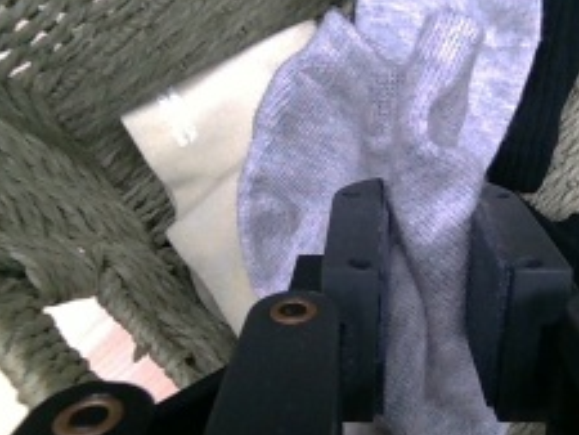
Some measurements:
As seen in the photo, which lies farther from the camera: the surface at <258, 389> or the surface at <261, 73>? The surface at <261, 73>
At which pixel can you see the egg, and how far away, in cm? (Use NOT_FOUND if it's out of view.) NOT_FOUND
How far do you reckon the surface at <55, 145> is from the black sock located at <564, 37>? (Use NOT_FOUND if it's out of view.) ~17.4 centimeters
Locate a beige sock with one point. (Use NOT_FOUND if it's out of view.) <212, 153>
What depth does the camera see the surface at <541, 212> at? ~19.8 centimeters
